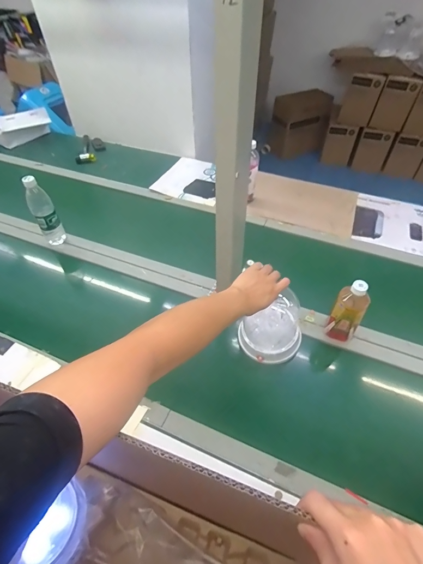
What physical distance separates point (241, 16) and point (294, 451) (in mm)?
838

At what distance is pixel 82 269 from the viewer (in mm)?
1145

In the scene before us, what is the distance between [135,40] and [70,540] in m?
1.528

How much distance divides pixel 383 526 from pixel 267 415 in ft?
1.928

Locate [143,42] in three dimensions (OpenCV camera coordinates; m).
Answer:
(-0.265, -0.934, 1.203)

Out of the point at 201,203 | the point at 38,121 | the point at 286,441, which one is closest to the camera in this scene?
the point at 286,441

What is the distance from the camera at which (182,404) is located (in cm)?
80.2

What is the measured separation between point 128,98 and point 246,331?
1.237 meters

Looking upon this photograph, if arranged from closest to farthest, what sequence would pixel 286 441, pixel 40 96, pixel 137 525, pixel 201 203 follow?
pixel 137 525
pixel 286 441
pixel 201 203
pixel 40 96

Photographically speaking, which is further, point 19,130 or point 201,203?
point 19,130

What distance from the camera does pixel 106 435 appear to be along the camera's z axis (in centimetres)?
28.0

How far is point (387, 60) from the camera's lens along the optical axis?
220.7cm

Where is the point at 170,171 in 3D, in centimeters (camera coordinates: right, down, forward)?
(-17.3, -46.4, 129.5)

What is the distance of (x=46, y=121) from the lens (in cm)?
147.3

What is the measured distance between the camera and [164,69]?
130.0 centimetres

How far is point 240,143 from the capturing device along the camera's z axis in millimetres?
521

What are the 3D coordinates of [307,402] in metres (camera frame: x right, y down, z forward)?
(0.247, 0.311, 0.796)

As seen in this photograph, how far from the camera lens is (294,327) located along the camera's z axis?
73.9 centimetres

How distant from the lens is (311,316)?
0.826m

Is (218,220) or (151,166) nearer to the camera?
(218,220)

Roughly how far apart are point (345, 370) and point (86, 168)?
4.415 feet

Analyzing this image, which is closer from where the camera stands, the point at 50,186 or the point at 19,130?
the point at 50,186

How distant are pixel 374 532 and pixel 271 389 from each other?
60.7 centimetres
